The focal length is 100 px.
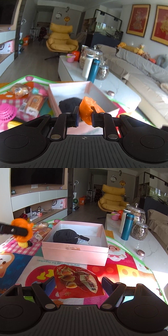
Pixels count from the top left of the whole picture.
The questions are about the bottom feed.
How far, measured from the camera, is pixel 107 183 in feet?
15.362

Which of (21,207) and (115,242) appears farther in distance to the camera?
(21,207)

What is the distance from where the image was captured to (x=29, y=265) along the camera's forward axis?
0.273m

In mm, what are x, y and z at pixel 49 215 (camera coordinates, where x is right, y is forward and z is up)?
(-657, 1712, 716)

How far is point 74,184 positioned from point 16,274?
3.225 m

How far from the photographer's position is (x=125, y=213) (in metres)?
0.710

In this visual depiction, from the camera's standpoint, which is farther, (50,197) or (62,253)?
(50,197)

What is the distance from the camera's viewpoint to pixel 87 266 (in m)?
0.292

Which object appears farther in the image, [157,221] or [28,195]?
[157,221]

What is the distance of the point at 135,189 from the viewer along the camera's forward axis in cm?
410.1

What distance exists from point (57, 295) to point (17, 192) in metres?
1.484

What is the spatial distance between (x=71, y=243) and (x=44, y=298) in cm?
26.9

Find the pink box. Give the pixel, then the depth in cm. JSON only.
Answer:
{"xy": [76, 252], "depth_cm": 27.3}

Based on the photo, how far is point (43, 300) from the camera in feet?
0.193

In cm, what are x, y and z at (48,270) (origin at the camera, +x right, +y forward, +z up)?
(-10.3, 26.8, -5.3)

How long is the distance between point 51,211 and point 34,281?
2089 mm

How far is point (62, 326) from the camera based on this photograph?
0.037 m

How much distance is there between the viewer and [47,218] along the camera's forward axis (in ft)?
5.488
